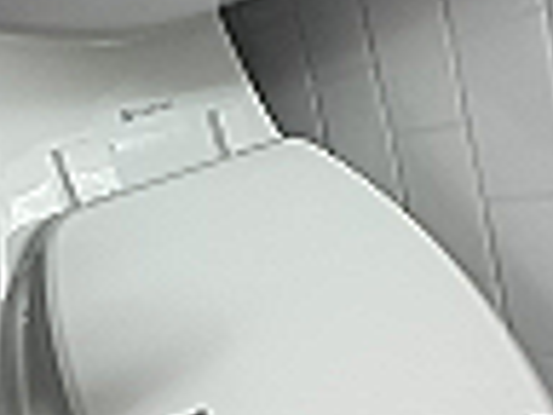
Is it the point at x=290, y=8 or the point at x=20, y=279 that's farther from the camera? The point at x=290, y=8
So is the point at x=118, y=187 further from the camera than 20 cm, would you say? Yes
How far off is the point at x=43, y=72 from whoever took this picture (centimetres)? Approximately 32.4 cm
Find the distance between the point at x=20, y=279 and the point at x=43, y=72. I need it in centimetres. Approximately 13.0 cm
